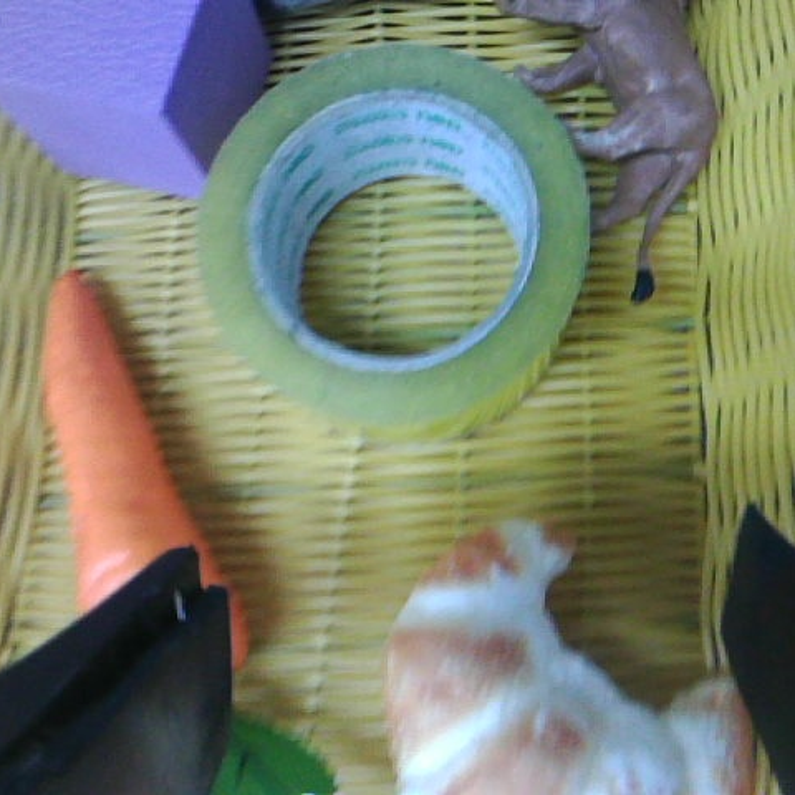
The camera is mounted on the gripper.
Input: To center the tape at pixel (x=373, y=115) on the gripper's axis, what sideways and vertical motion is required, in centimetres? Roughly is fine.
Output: left 3 cm, then up 6 cm
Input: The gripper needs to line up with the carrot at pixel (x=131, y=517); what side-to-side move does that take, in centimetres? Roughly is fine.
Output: left 9 cm
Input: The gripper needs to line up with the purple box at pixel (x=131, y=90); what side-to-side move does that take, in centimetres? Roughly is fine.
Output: left 9 cm
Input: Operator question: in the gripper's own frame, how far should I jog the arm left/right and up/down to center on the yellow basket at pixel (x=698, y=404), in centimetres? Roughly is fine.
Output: right 7 cm, then down 3 cm
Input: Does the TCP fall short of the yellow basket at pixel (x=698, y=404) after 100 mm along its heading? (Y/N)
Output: Y
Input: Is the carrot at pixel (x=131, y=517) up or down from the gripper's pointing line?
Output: down
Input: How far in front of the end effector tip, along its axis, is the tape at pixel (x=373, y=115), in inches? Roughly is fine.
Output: 6 in
